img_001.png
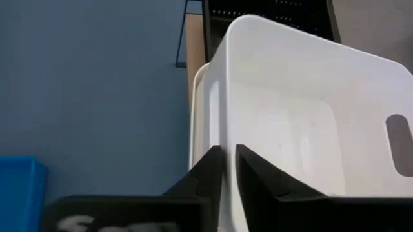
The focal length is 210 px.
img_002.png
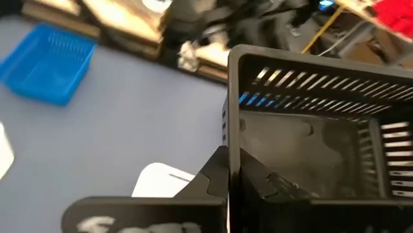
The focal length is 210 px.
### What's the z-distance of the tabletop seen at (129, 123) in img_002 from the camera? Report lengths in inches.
Roughly 18.4 in

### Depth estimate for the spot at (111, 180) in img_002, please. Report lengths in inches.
Roughly 15.4 in

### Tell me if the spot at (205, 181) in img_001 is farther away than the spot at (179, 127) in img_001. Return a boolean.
False

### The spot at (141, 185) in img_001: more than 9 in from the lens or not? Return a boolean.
True

